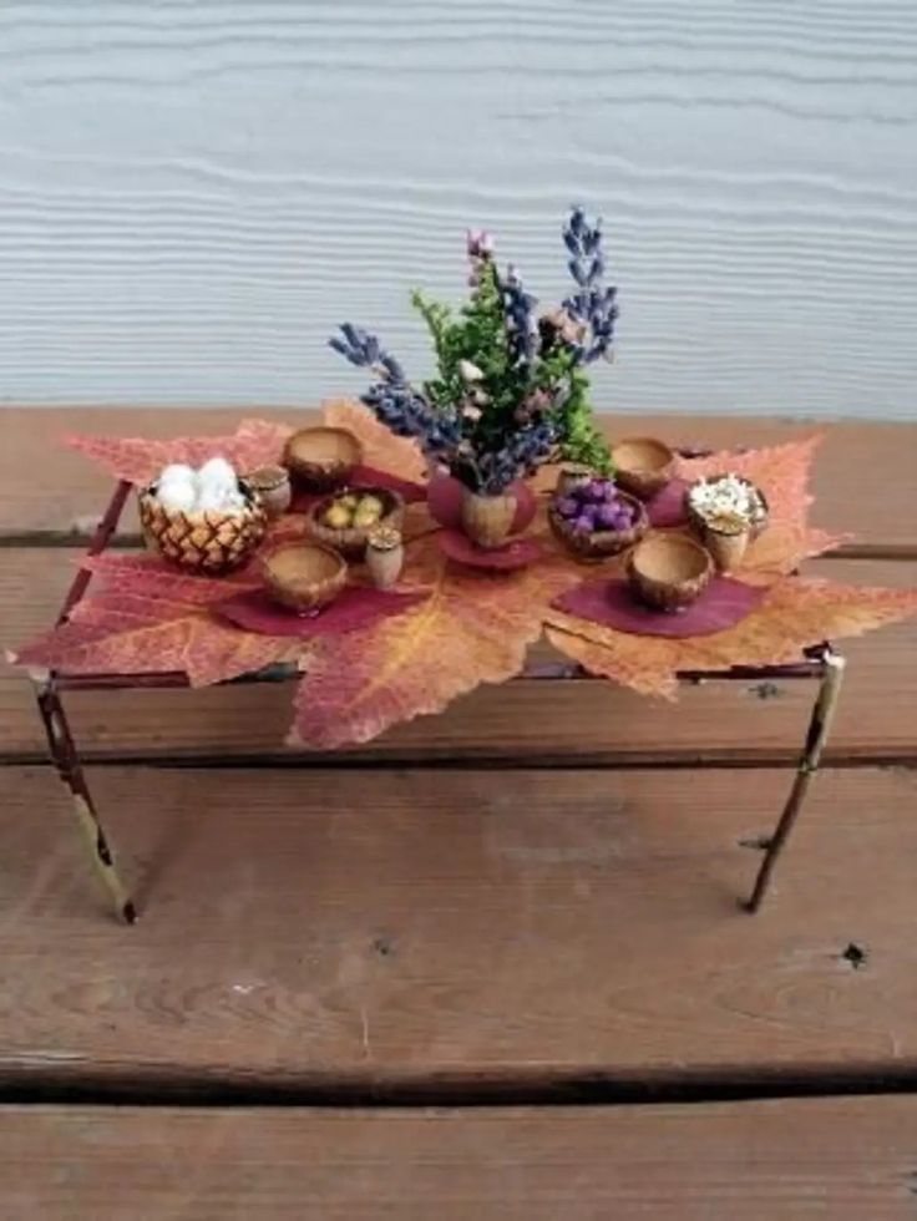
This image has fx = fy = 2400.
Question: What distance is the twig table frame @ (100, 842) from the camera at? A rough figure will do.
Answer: 58 centimeters

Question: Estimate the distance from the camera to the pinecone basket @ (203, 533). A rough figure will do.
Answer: 59 centimeters

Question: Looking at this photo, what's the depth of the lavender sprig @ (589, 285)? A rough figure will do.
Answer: 58 centimeters

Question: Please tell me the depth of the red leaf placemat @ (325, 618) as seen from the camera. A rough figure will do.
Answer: 58 centimeters

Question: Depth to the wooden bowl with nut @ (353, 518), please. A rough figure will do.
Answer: 60 centimeters

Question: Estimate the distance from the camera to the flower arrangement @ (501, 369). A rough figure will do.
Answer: 58 centimeters

